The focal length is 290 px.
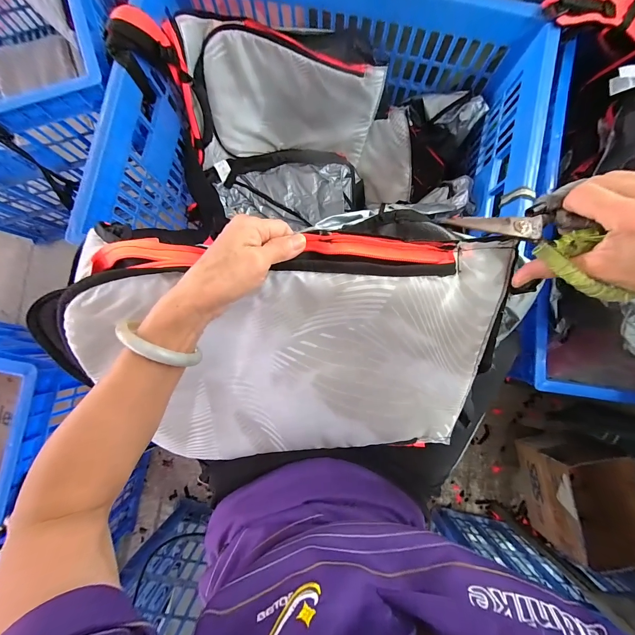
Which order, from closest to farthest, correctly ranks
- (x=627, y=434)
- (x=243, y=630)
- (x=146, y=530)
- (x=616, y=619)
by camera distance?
1. (x=243, y=630)
2. (x=616, y=619)
3. (x=627, y=434)
4. (x=146, y=530)

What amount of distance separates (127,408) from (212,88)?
0.810 meters

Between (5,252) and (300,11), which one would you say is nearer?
(300,11)

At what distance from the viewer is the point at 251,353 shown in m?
0.330

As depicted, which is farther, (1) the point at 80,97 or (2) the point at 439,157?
(2) the point at 439,157

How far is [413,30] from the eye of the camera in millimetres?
608

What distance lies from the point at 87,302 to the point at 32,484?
152mm

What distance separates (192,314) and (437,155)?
32.12 inches

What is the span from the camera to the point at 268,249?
0.235m

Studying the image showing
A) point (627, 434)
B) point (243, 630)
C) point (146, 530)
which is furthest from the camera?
point (146, 530)

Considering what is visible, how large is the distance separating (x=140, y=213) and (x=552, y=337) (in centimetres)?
91.8

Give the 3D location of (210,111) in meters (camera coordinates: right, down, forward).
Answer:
(-0.278, -0.537, 0.747)

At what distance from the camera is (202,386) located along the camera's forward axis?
36.0 centimetres

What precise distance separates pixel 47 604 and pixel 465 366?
1.240ft

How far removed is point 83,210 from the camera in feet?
1.717

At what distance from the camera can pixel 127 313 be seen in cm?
28.9

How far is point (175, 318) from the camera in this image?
0.221 meters

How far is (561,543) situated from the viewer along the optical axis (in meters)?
0.704

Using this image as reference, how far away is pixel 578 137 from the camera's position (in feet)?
2.215

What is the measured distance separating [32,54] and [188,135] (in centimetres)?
84.4

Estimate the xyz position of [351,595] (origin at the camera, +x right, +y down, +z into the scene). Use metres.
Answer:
(0.022, 0.180, 0.185)

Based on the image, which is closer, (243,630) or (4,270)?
(243,630)

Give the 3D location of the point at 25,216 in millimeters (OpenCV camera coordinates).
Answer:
(-893, -310, 875)
